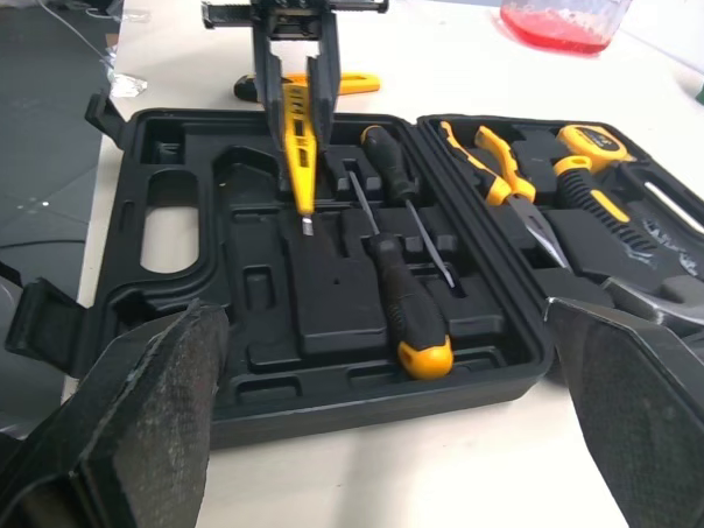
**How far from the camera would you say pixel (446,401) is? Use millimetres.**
about 186 millimetres

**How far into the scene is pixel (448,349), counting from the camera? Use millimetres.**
about 198 millimetres

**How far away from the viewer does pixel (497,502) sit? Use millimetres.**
about 177 millimetres

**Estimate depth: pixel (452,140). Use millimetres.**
about 333 millimetres

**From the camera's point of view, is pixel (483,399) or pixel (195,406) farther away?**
pixel (483,399)

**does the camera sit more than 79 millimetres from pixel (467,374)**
yes

